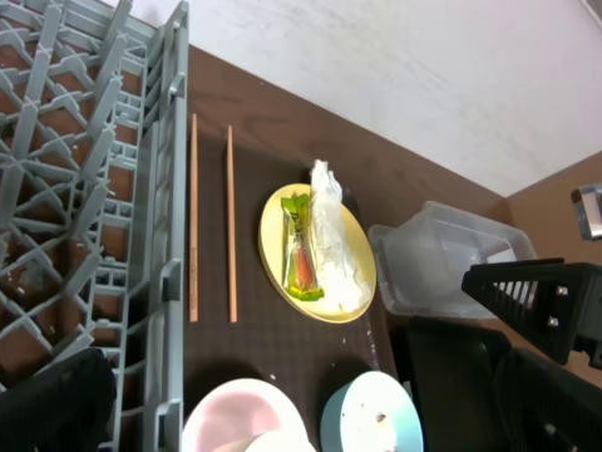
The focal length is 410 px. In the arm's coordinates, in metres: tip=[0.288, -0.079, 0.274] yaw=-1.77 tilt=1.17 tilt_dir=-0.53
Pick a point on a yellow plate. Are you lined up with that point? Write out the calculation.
Yellow plate: at (270, 230)
Going straight down, the gripper lands: below the picture
Gap right in the picture ≈ 0.158 m
Gap up in the picture ≈ 0.242 m
Picture right, in the arm's axes = (cos(yaw), sin(yaw)) = (cos(-1.77), sin(-1.77)) = (-0.198, -0.980)
Picture up, in the arm's axes = (-sin(yaw), cos(yaw)) = (0.980, -0.198)
Move = gap right × picture right + gap up × picture up = 0.158 × (-0.198, -0.980) + 0.242 × (0.980, -0.198) = (0.206, -0.203) m
Target = tip + move = (0.288, -0.079) + (0.206, -0.203) = (0.494, -0.282) m
Length of the move = √(0.206² + (-0.203)²) = 0.289 m
Lined up (within 0.02 m)? 0.289 ≥ 0.02, so no
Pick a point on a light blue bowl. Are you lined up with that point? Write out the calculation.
Light blue bowl: at (374, 389)
Going straight down, the gripper lands: below the picture
Gap right in the picture ≈ 0.302 m
Gap up in the picture ≈ 0.080 m
Picture right, in the arm's axes = (cos(yaw), sin(yaw)) = (cos(-1.77), sin(-1.77)) = (-0.198, -0.980)
Picture up, in the arm's axes = (-sin(yaw), cos(yaw)) = (0.980, -0.198)
Move = gap right × picture right + gap up × picture up = 0.302 × (-0.198, -0.980) + 0.080 × (0.980, -0.198) = (0.019, -0.312) m
Target = tip + move = (0.288, -0.079) + (0.019, -0.312) = (0.307, -0.391) m
Length of the move = √(0.019² + (-0.312)²) = 0.313 m
Lined up (within 0.02 m)? 0.313 ≥ 0.02, so no
